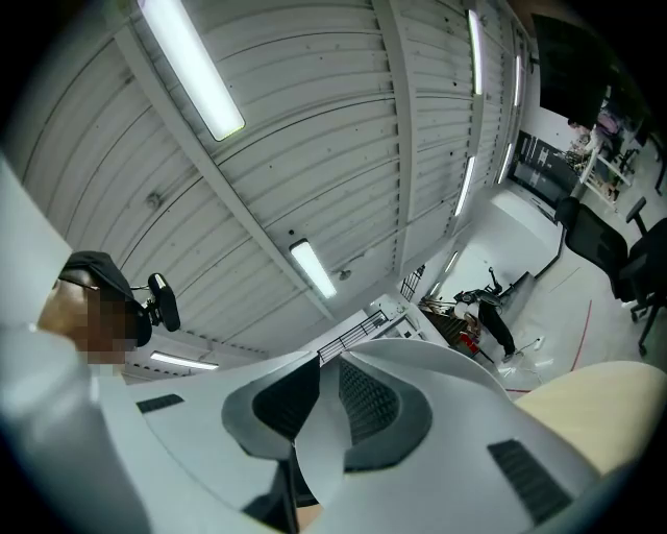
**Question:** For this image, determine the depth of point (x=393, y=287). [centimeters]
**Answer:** about 365.7 cm

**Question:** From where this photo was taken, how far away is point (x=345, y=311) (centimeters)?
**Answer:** about 380.4 cm

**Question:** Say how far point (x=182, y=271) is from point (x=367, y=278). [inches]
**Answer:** about 127.1 in

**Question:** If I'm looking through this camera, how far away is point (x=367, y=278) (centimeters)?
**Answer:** about 348.5 cm

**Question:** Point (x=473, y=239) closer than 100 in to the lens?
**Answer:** nope

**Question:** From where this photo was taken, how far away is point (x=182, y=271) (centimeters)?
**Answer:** about 134.7 cm

